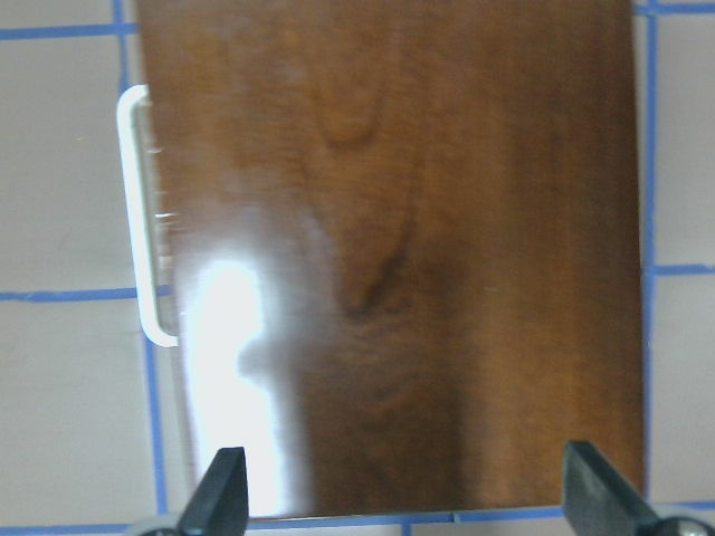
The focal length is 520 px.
What do the fingertips have to move, sideways, up/down and forward/back, to reach the white handle at (136, 213) in mm? Digits only. Positive means right and down and forward. -> -157, -74, +180
